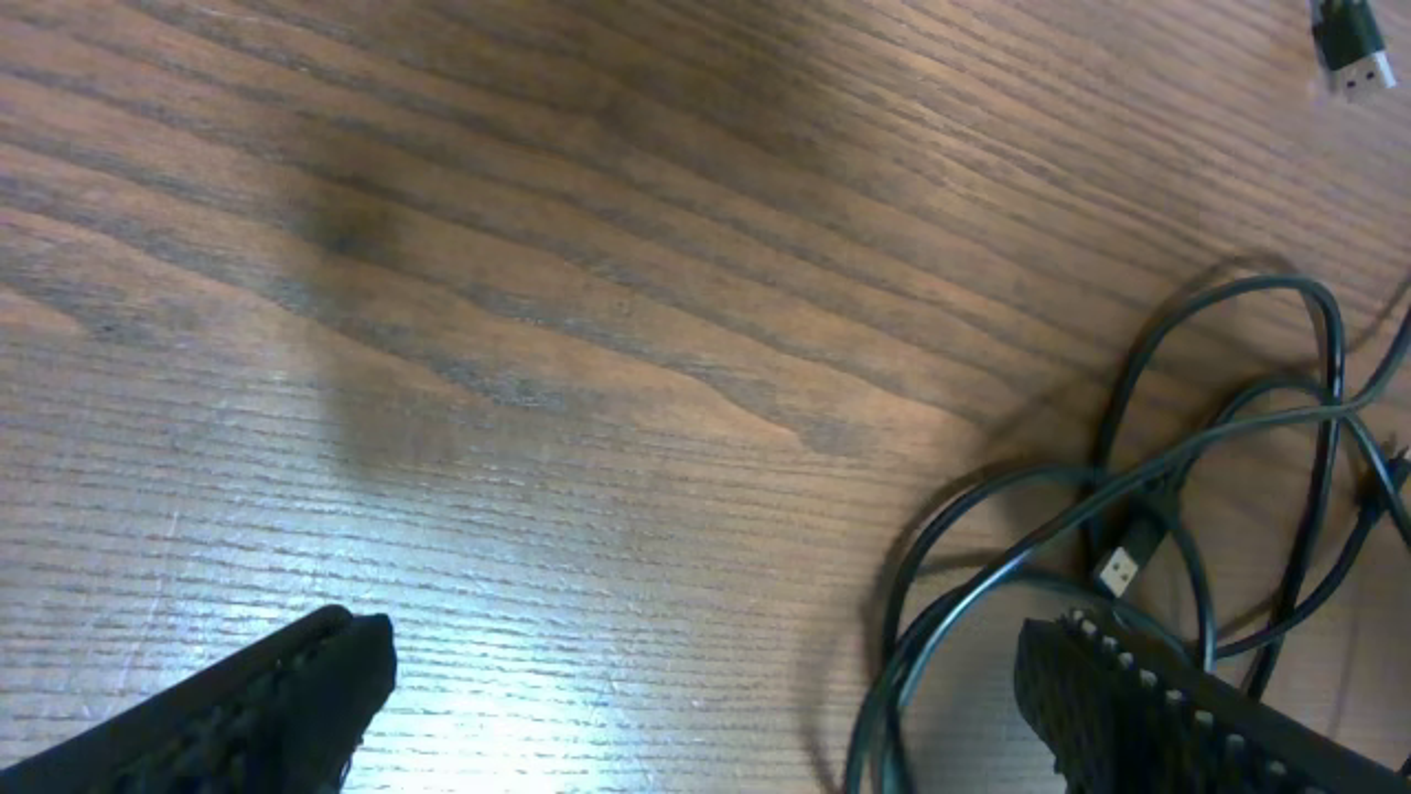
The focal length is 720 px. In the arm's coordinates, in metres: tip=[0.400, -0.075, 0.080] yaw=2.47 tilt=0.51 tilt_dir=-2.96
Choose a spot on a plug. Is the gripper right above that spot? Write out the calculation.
Plug: pixel (1359, 36)
Spot straight below the gripper: (583, 505)
Offset right in the image ≈ 0.257 m
Offset up in the image ≈ 0.146 m
Image right, in the arm's axes = (cos(yaw), sin(yaw)) = (cos(2.47), sin(2.47)) = (-0.783, 0.622)
Image up, in the arm's axes = (-sin(yaw), cos(yaw)) = (-0.622, -0.783)
Move = offset right × image right + offset up × image up = 0.257 × (-0.783, 0.622) + 0.146 × (-0.622, -0.783) = (-0.292, 0.046) m
New position = tip + move = (0.400, -0.075) + (-0.292, 0.046) = (0.108, -0.029) m
Length of the move = √((-0.292)² + 0.046²) = 0.296 m
Lined up (within 0.02 m)? 0.296 ≥ 0.02, so no
